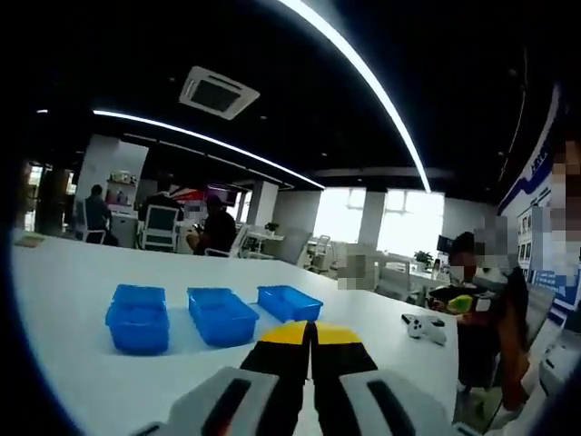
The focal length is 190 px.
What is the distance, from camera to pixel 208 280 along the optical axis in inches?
24.83

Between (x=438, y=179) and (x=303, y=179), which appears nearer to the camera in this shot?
(x=438, y=179)

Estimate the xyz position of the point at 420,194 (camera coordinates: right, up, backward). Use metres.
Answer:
(2.947, 1.067, -4.195)

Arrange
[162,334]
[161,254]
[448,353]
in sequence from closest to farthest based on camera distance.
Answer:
[162,334], [448,353], [161,254]

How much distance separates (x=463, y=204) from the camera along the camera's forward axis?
135.43 inches

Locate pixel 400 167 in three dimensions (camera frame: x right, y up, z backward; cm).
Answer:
(212.3, 153.7, -370.6)

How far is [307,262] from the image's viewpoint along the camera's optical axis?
4.732 metres

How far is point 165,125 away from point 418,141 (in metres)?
4.498

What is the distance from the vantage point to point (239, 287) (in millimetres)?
645

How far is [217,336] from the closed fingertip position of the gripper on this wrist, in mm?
270

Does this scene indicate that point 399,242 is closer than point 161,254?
No

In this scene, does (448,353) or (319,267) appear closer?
(448,353)

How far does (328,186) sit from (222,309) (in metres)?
5.540

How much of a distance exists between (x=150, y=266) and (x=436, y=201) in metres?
5.228

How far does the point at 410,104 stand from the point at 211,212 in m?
2.827

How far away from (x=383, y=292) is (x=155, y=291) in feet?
7.209

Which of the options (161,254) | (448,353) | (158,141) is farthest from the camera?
(158,141)

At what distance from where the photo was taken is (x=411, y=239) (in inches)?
167.03

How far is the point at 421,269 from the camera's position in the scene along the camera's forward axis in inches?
109.60

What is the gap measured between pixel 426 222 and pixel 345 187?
8.191ft

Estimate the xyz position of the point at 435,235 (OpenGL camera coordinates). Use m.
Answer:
(3.138, 0.021, -3.881)

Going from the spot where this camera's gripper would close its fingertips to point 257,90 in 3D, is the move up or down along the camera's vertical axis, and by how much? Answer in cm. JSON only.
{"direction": "up", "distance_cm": 175.5}

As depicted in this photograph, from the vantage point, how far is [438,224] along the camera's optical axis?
3.842 m

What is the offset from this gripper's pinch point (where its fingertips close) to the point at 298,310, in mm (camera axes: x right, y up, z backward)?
(-15, -128, -319)

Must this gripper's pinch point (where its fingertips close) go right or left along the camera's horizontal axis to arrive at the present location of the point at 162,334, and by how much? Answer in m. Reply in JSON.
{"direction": "left", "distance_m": 0.229}

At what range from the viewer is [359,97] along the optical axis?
1900 millimetres

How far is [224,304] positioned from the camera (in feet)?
1.499
